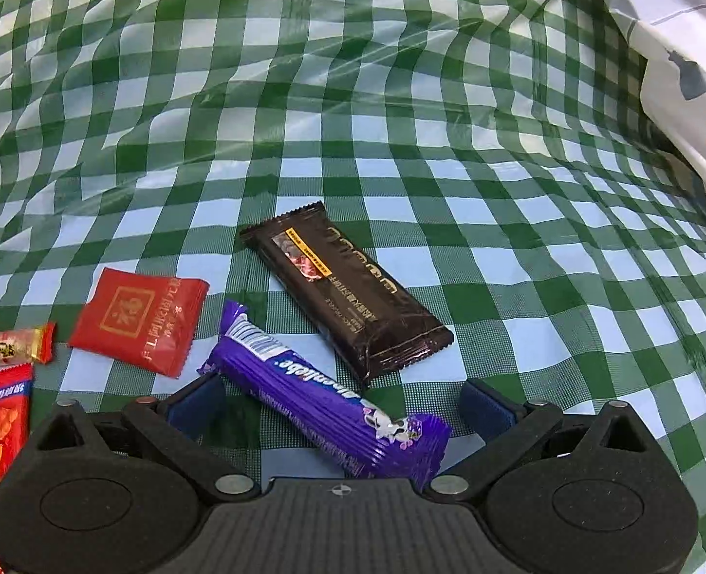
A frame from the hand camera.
- Give an estimate of the distance between the surface at column 520, row 373 and the surface at column 176, row 86. Use cm.
- about 33.8cm
- What's the depth to the surface at column 520, row 373 in cm?
- about 15.5cm
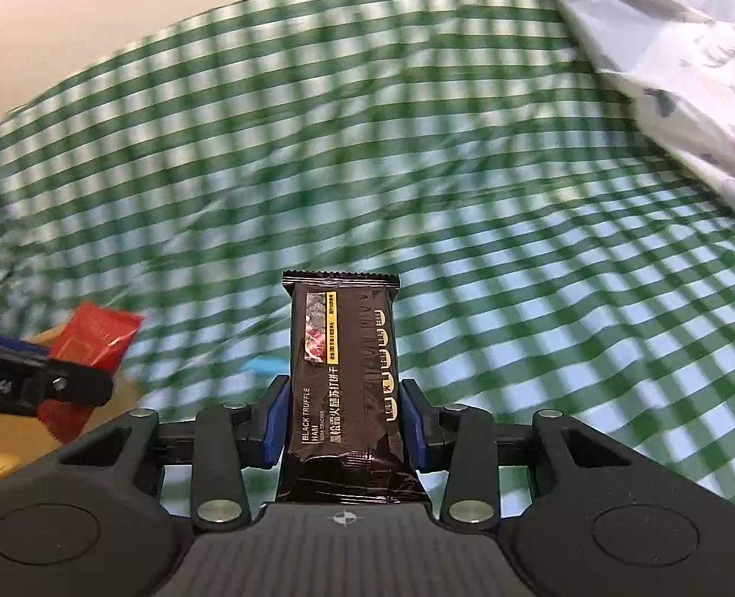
- Give an estimate of the distance between the surface at column 8, row 127 and the surface at column 557, row 557. Use cm.
- about 93.6cm
- What's the depth to the surface at column 301, row 518 in cm?
- about 5.7cm
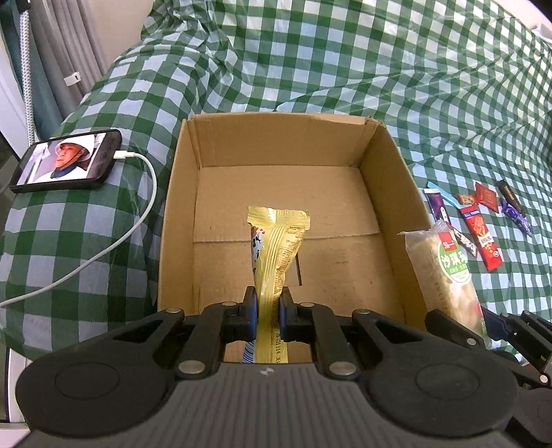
- Give an estimate of the distance between the surface at column 196, row 128 and the surface at column 309, row 430. Use cm.
- about 34.8cm
- What's the depth to the surface at column 316, row 107 in cm?
- about 47.6cm
